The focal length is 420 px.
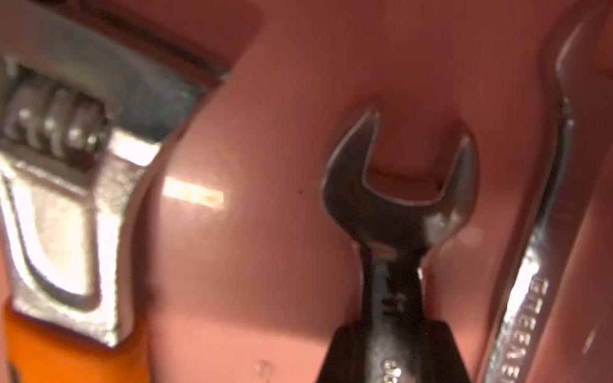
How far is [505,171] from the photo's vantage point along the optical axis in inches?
3.14

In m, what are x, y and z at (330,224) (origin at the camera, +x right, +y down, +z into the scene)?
(0.005, 0.006, 0.086)

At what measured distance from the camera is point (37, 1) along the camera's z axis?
6.1cm

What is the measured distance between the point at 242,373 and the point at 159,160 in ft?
0.181

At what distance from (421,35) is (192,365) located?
8.2cm

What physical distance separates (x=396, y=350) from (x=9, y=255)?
6.8 centimetres

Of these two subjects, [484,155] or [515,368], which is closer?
[484,155]

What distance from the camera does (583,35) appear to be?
66mm

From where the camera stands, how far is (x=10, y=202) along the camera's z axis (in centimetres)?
7.2

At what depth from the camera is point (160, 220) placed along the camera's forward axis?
0.087 meters

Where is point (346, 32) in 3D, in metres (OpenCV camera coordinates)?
(0.007, -0.026, 0.069)

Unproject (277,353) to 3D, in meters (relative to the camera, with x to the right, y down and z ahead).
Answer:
(-0.005, 0.033, 0.102)

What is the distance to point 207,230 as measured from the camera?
0.088 meters

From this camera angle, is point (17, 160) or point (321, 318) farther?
point (321, 318)

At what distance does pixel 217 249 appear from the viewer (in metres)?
0.090

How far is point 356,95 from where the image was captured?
74 millimetres

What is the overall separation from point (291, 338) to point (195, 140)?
47 mm

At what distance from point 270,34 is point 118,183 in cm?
3.2

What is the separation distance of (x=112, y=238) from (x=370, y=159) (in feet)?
0.146

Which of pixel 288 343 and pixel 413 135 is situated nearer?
pixel 413 135

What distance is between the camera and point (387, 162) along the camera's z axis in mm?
77
